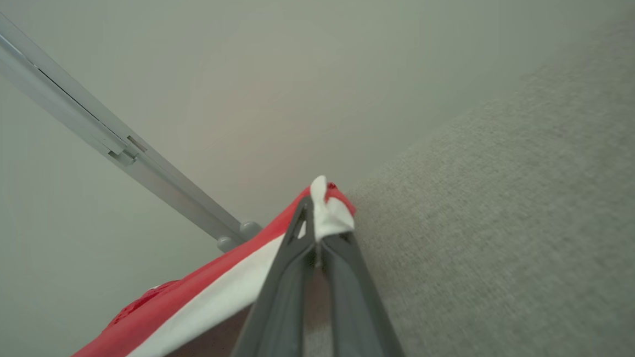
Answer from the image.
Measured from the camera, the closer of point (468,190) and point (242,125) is point (468,190).
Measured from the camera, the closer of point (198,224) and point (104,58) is point (104,58).
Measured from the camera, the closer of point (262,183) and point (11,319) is point (262,183).
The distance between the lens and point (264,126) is 46 centimetres.
